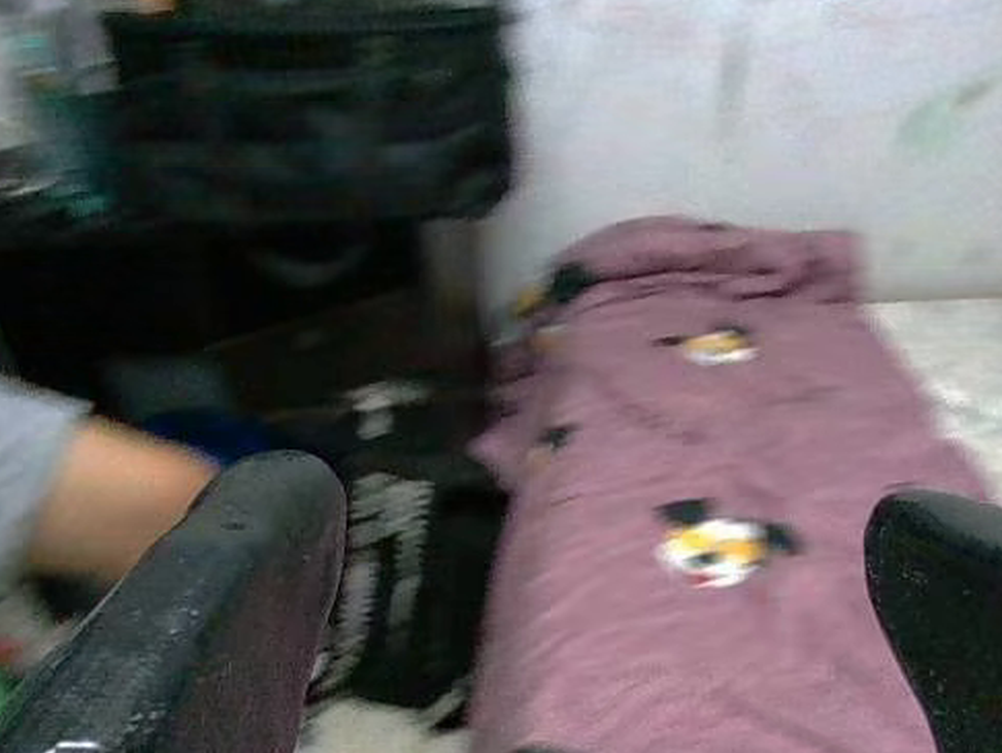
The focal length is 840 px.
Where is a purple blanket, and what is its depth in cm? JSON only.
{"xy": [708, 434], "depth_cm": 92.1}
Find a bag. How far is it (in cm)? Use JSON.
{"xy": [332, 108], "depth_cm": 89.5}
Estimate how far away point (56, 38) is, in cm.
105.0
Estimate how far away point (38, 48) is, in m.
1.05
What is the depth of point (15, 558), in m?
0.72
